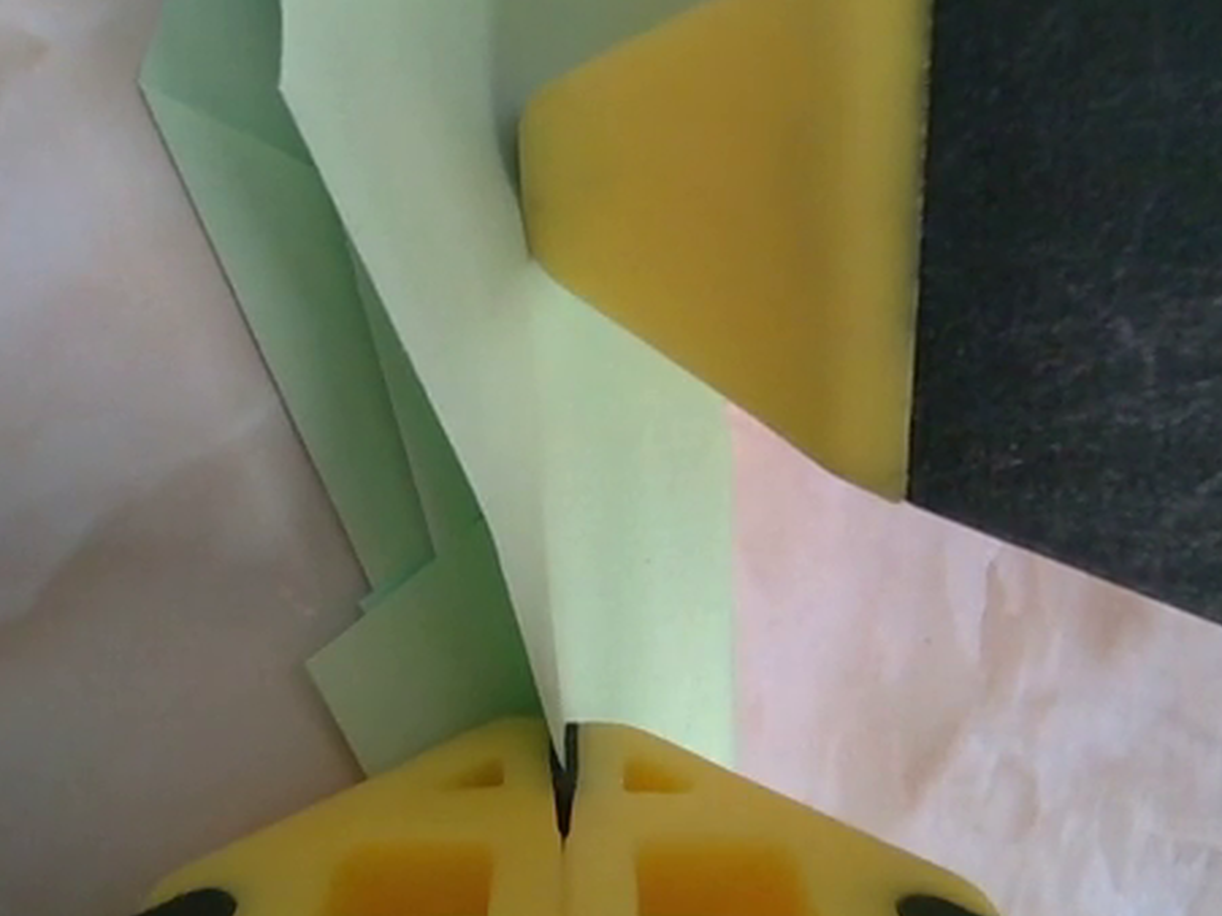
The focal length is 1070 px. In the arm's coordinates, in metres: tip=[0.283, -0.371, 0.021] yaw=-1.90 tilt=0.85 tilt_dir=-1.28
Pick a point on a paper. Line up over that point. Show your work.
Paper: pixel (432, 665)
Going straight down, the gripper lands at: (531, 766)
Gap right in the image ≈ -0.012 m
Gap up in the image ≈ 0.011 m
Image right, in the arm's axes = (cos(yaw), sin(yaw)) = (cos(-1.90), sin(-1.90)) = (-0.323, -0.946)
Image up, in the arm's axes = (-sin(yaw), cos(yaw)) = (0.946, -0.323)
Move = gap right · image right + gap up · image up = -0.012 · (-0.323, -0.946) + 0.011 · (0.946, -0.323) = (0.014, 0.008) m
Goal = tip + move = (0.283, -0.371) + (0.014, 0.008) = (0.297, -0.363) m
Length of the move = √(0.014² + 0.008²) = 0.016 m
Already lined up (within 0.02 m)? 0.016 < 0.02, so yes
